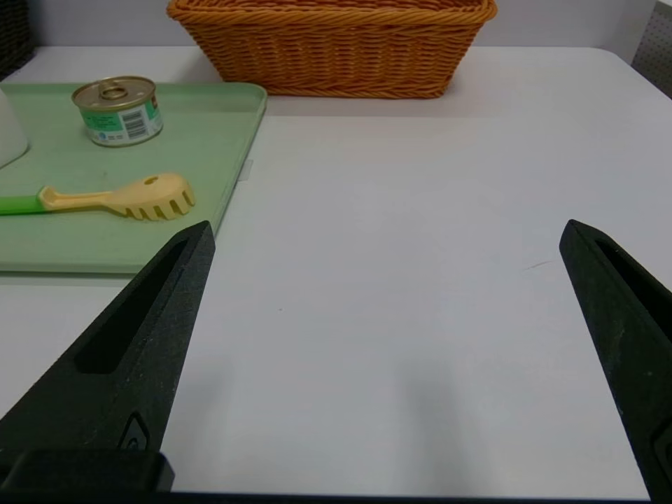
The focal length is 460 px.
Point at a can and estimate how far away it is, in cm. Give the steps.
Pixel: (114, 100)
Edges: (82, 119), (156, 104)
Span in pixels = √((156 - 82)² + (119 - 104)²) = 76 px
Actual span ≈ 5.8 cm
Depth = focal length × actual span / span in pixels = 460 × 5.8 / 76 = 35.1 cm
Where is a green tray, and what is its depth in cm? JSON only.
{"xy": [77, 242], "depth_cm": 28.8}
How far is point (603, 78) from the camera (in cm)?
48.6
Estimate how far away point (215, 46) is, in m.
0.413
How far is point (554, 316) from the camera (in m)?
0.241
